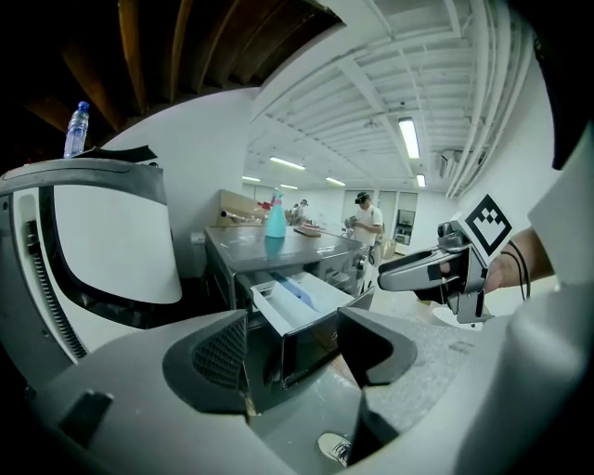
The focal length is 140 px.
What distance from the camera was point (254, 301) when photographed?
0.272m

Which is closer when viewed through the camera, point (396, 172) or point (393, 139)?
point (393, 139)

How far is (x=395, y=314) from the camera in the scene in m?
1.635

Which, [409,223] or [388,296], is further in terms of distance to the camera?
[409,223]

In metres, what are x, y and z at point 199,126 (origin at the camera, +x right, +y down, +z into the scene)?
(-0.993, -1.147, 1.043)

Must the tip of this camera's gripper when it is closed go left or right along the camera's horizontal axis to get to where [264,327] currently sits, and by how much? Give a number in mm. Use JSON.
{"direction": "left", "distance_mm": 75}

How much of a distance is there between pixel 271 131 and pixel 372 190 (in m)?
4.614

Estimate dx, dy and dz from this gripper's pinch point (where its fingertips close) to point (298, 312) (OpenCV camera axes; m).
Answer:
(-0.002, 0.089, 0.137)

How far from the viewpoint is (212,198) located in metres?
1.387

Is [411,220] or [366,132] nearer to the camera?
[366,132]

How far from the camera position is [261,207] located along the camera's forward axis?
1112mm

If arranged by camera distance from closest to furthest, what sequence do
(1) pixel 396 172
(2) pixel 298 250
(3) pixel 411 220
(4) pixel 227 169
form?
(2) pixel 298 250 < (4) pixel 227 169 < (1) pixel 396 172 < (3) pixel 411 220

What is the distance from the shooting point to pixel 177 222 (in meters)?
1.169

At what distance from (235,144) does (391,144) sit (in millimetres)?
2899

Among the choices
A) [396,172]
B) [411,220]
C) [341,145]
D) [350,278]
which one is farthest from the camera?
[411,220]

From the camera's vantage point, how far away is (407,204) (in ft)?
14.899

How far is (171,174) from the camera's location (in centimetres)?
101.7

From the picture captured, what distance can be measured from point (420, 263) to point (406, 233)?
20.476ft

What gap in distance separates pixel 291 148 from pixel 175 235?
337.0 cm

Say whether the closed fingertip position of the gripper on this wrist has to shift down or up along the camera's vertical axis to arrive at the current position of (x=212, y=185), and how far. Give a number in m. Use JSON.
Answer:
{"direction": "up", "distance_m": 0.632}

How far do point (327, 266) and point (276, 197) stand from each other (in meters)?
0.340

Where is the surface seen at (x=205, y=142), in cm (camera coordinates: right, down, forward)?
(-94.6, -100.5, 115.6)

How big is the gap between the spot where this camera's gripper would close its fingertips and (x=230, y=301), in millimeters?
195

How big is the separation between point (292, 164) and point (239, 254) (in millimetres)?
4205

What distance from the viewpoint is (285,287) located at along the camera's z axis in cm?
30.0

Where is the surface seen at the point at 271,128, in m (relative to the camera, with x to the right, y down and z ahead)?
(-0.491, -2.239, 2.419)

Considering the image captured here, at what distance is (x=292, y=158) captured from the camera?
12.969ft
